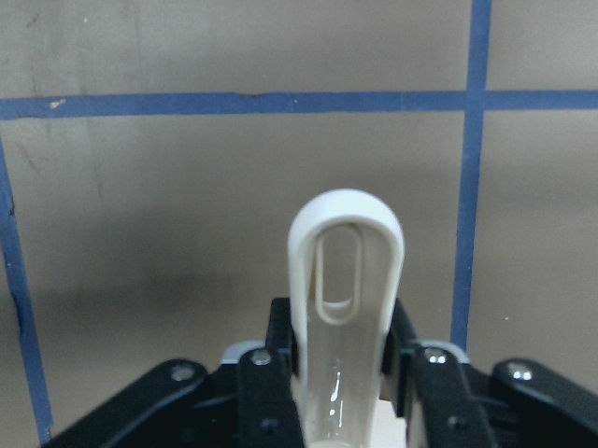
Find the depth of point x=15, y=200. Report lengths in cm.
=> ~21.4 centimetres
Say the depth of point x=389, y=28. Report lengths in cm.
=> ~20.9 centimetres
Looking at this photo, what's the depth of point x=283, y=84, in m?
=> ~0.211 metres
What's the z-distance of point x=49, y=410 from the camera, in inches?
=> ~9.2 inches
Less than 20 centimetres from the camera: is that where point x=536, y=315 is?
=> nope
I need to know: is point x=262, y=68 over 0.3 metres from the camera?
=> nope
